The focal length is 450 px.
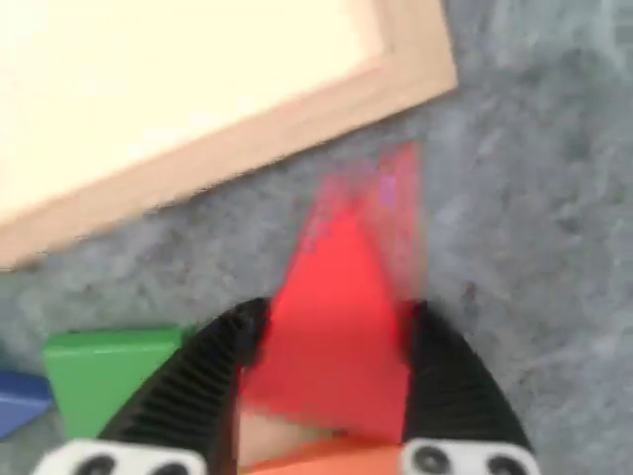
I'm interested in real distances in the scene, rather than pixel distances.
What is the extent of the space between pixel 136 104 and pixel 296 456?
114mm

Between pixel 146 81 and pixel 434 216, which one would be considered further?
pixel 434 216

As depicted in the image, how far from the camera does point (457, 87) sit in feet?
0.33

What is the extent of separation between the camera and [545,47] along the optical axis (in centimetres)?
9.7

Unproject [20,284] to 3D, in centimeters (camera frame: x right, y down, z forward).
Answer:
(-7.4, 1.3, 11.4)

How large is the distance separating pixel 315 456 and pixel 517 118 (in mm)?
113

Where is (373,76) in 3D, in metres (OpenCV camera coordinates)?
(0.012, -0.031, 0.089)

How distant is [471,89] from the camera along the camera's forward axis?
10.0 centimetres

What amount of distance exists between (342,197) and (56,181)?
65 mm

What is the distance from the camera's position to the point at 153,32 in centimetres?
8.9

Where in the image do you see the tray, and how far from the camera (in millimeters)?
(298,130), 92 millimeters

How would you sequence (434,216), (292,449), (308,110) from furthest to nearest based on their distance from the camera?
(292,449) → (434,216) → (308,110)

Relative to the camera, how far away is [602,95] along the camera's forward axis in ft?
0.34

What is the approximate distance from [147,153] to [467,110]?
72mm

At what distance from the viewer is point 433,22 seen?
0.281 ft

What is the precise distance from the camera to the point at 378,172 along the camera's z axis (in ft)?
0.35

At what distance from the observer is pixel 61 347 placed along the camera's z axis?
115mm

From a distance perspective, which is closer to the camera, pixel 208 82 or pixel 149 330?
pixel 208 82

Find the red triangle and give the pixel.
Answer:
(341, 341)
